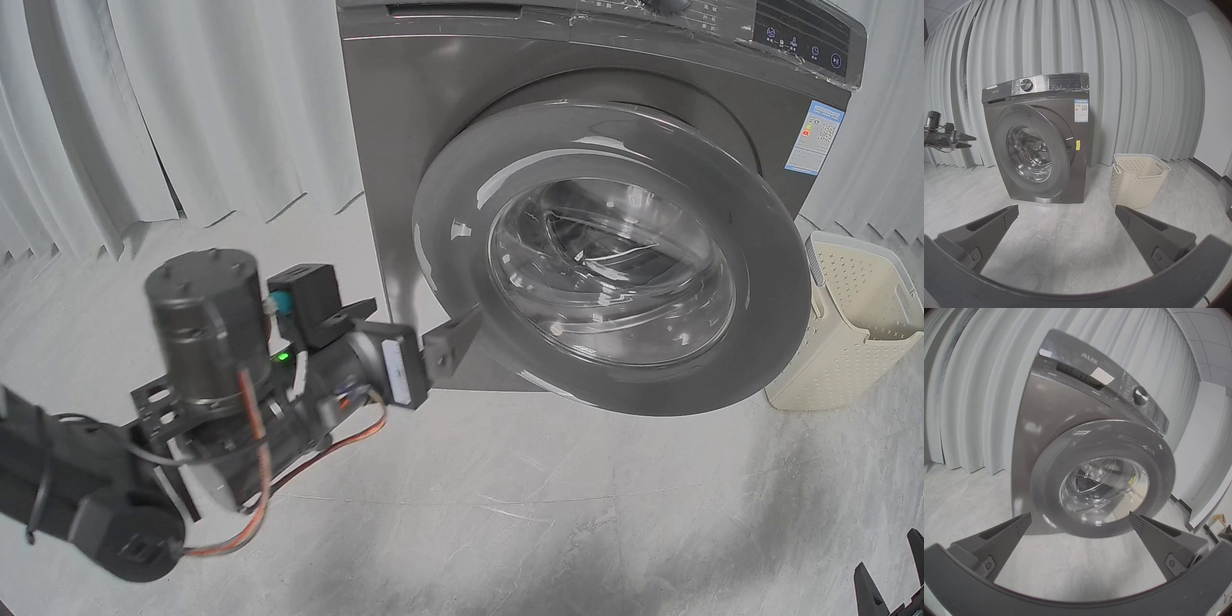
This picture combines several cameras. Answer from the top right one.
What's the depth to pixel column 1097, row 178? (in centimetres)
108

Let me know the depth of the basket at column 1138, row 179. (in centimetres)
58

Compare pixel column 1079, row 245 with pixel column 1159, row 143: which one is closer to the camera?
pixel column 1079, row 245

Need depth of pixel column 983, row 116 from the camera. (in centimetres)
89

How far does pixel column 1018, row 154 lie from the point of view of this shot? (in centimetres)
55

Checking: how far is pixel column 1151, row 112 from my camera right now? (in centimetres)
108

